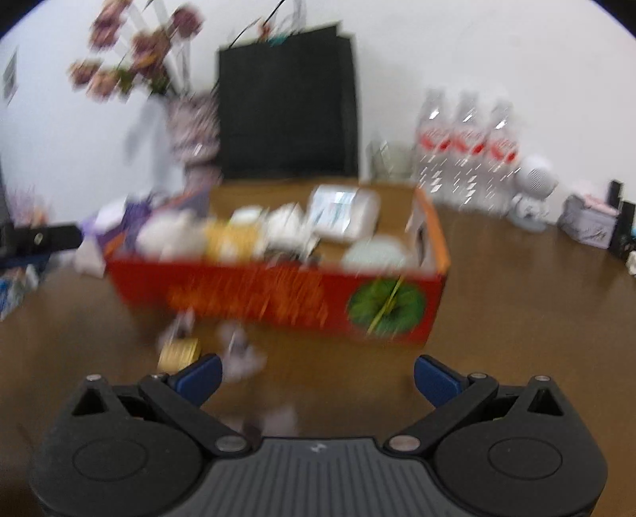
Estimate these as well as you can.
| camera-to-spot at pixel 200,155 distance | 52.2 cm. |
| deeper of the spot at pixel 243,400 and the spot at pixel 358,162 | The spot at pixel 358,162. |
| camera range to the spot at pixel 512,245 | 37.6 cm. |
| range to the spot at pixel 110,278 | 34.8 cm. |
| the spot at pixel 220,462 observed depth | 4.8 cm. |
